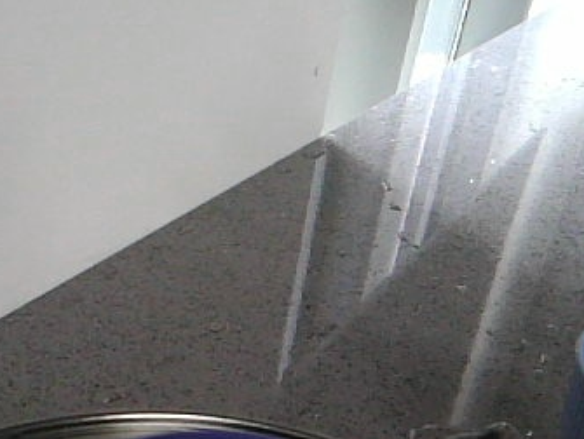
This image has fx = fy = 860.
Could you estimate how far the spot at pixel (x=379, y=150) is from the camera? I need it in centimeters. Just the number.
76.2

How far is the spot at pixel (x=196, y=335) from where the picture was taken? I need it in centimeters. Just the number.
47.4

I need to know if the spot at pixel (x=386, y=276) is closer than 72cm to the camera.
yes

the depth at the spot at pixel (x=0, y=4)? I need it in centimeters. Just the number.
37.7

